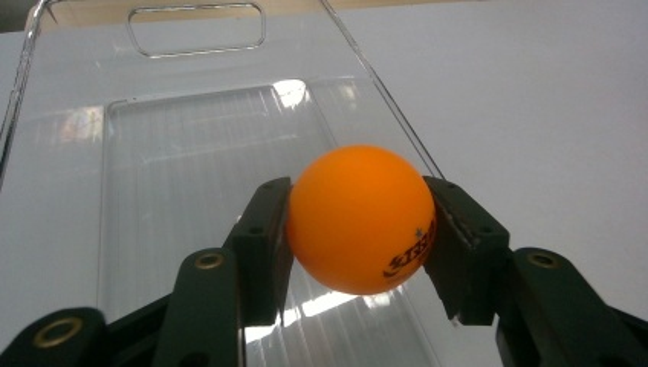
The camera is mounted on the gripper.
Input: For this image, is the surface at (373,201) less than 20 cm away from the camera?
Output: yes
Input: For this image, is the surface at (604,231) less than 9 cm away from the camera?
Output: no
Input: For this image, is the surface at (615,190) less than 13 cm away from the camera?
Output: no
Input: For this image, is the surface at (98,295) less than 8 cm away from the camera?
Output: no
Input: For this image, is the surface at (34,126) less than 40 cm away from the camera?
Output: yes
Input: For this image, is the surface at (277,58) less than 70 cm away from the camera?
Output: yes
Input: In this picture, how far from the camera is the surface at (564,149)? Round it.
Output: 27 cm
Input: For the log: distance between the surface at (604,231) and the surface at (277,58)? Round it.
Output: 28 cm
